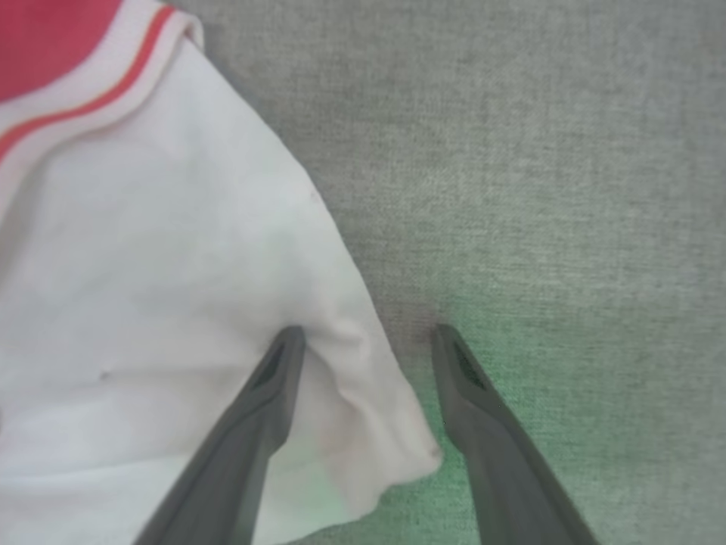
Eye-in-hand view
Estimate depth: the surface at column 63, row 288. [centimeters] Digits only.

9.4

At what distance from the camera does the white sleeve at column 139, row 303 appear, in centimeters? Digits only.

9.5

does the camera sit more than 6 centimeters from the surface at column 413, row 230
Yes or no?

Yes.

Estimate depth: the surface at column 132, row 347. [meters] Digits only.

0.096

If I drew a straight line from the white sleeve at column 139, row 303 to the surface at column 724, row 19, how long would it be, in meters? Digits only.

0.182

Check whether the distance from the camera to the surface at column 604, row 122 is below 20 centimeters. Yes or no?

Yes.

